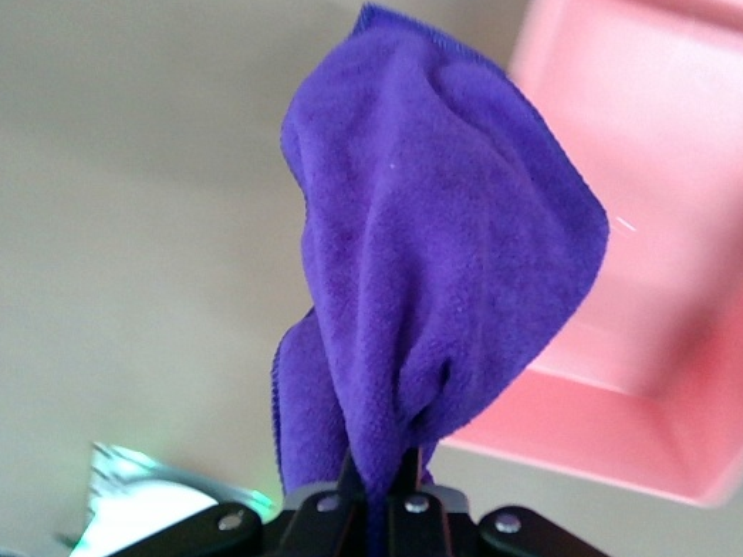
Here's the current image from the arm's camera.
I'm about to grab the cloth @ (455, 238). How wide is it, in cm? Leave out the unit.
8.2
